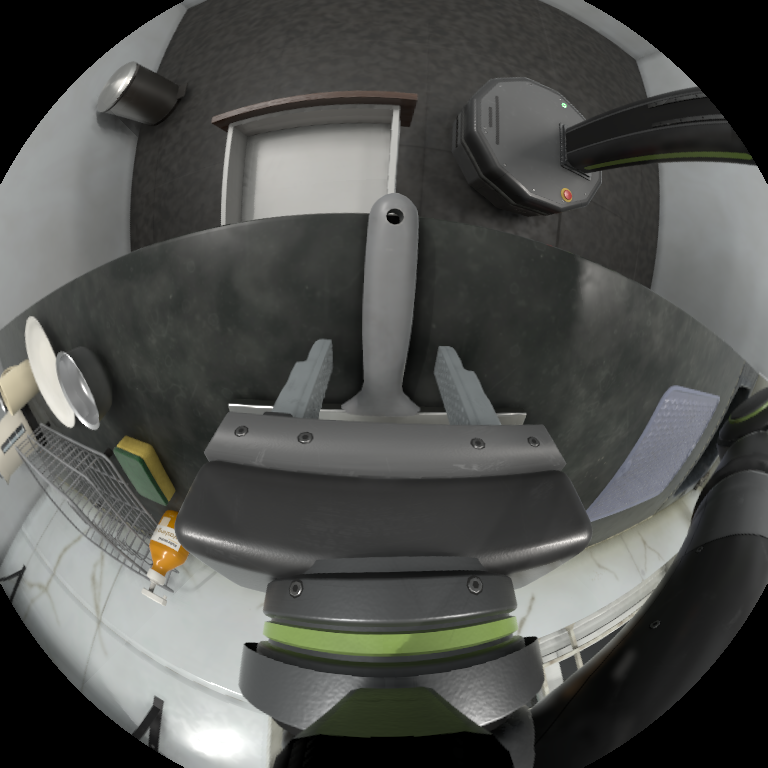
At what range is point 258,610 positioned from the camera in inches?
13.16

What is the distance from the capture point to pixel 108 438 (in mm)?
230

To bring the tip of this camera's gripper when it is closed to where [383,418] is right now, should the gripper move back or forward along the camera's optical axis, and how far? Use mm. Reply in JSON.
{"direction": "forward", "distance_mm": 31}

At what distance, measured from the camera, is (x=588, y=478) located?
0.274 metres

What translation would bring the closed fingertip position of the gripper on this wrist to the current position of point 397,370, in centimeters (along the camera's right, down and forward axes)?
(0.8, 0.9, 0.2)

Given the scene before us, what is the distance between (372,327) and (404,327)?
0.019m

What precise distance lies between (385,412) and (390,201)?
0.138 m

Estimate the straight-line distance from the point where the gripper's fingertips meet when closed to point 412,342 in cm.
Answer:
2.6

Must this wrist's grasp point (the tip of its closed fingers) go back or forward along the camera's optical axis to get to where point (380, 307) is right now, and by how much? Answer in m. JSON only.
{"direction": "back", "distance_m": 0.022}

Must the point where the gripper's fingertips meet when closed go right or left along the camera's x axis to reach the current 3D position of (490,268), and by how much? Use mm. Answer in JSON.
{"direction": "right", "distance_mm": 70}

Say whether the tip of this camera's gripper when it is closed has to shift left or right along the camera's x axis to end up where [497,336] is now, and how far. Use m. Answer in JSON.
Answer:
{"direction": "right", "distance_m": 0.082}

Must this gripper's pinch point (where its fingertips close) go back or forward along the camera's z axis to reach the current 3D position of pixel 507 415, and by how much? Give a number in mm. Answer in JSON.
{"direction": "forward", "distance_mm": 34}

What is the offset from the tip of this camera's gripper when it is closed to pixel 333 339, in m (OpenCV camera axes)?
(-0.035, -0.013, 0.012)

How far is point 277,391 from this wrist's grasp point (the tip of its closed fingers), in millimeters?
93

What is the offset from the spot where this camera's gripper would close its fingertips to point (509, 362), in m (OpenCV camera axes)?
(0.097, 0.001, 0.023)

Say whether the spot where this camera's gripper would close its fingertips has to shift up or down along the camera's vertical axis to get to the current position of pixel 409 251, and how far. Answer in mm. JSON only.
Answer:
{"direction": "up", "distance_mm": 54}

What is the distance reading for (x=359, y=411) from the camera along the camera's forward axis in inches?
7.37

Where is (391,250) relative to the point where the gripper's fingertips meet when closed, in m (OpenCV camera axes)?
(0.003, -0.053, -0.037)

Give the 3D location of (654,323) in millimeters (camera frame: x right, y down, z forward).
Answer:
(286, -64, 163)

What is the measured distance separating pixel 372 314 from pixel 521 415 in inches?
5.88
